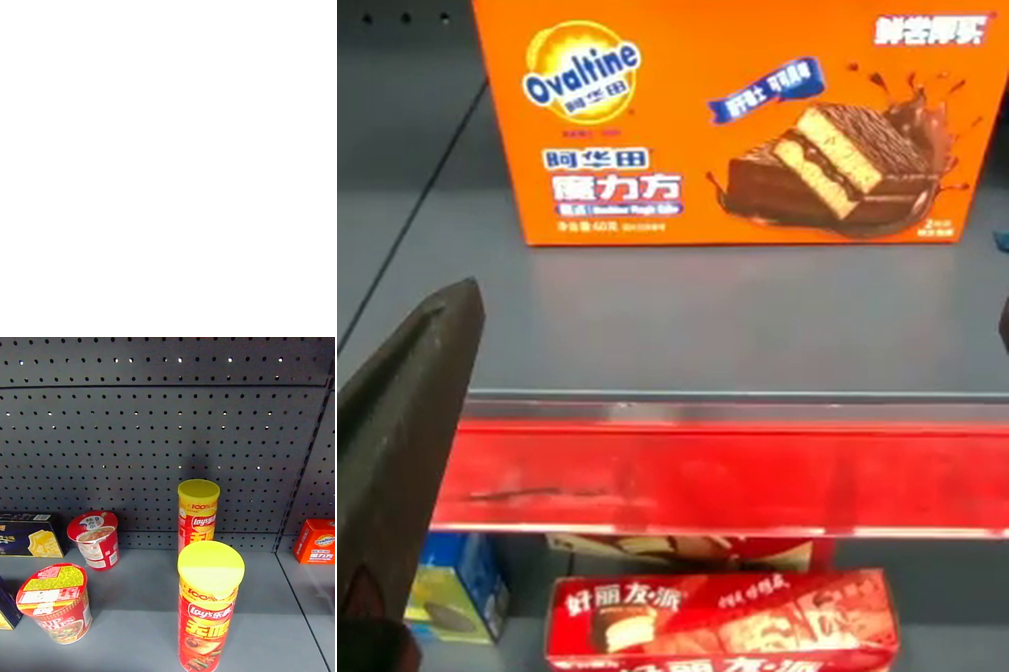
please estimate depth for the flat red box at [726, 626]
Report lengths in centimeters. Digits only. 47
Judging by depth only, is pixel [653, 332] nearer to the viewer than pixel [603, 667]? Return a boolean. True
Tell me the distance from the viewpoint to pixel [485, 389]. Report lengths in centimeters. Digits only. 23
